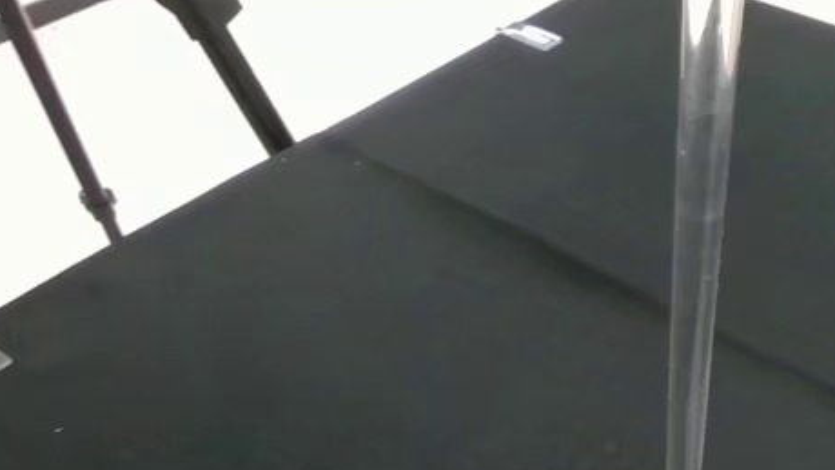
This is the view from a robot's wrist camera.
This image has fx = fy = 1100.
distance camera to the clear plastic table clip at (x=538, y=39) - 80.8 cm
